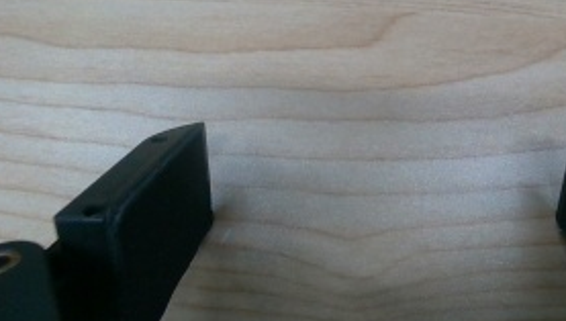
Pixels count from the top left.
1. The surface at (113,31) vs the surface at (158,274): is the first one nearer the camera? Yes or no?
no
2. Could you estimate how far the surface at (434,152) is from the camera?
10.6 cm
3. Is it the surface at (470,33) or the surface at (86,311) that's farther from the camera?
the surface at (470,33)
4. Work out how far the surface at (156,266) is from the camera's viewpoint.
7.1 cm
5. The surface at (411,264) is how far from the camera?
9.6 cm
